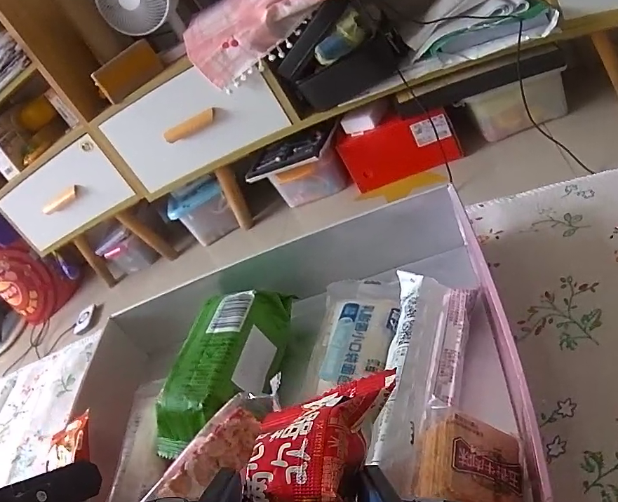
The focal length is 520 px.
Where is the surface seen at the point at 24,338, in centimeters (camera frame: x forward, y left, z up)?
(145.8, 89.2, -24.3)

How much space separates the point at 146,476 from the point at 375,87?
0.837 meters

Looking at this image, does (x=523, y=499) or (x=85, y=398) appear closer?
(x=523, y=499)

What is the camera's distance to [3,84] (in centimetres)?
96.8

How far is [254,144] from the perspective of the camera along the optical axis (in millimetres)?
1047

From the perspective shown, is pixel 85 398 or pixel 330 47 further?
pixel 330 47

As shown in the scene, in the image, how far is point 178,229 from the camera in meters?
1.298

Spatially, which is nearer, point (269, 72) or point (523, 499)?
point (523, 499)

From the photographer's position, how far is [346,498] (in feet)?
0.389

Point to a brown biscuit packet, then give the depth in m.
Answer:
(473,455), 0.169 m

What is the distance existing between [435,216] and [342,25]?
2.213 ft

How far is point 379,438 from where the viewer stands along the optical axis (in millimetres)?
198

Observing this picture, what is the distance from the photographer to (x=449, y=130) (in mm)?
980

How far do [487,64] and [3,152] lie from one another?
109.1 cm

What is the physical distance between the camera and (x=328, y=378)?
0.245 meters

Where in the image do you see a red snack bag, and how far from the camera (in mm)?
(305,493), 114 mm

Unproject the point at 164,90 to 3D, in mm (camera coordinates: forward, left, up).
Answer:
(981, 280, 328)

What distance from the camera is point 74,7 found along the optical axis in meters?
0.984

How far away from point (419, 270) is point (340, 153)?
2.480ft
